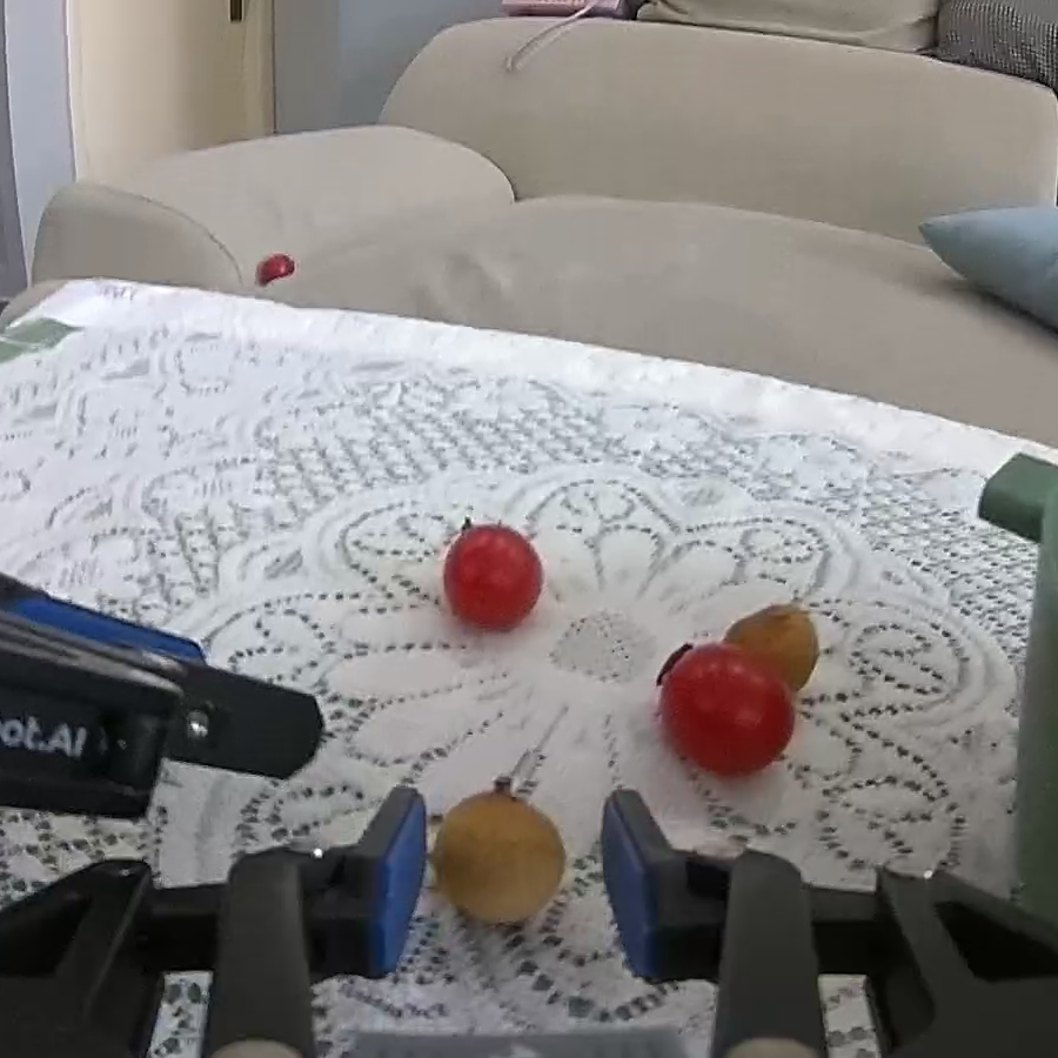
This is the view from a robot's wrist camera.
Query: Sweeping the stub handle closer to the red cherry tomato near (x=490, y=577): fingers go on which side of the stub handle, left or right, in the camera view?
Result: right
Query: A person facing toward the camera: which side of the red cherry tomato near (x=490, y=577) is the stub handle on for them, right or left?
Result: left
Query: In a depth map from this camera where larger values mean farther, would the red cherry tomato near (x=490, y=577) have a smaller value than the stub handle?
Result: no
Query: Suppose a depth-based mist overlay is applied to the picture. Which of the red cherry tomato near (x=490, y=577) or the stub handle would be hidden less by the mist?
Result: the stub handle
